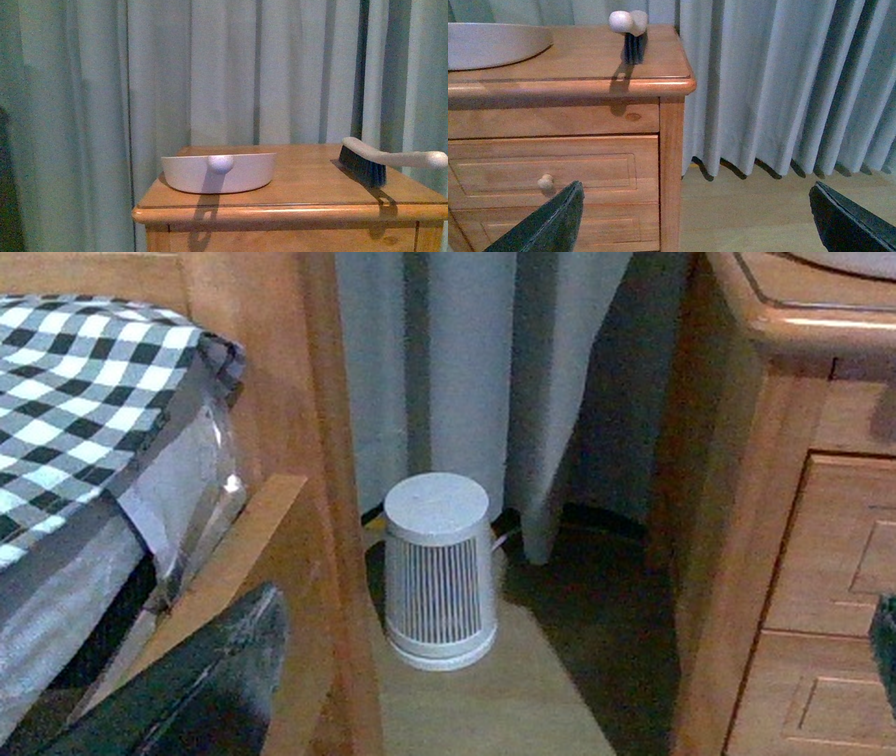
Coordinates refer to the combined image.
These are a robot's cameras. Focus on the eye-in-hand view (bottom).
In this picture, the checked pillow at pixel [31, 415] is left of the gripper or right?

left

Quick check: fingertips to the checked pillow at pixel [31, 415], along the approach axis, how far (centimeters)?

18.2

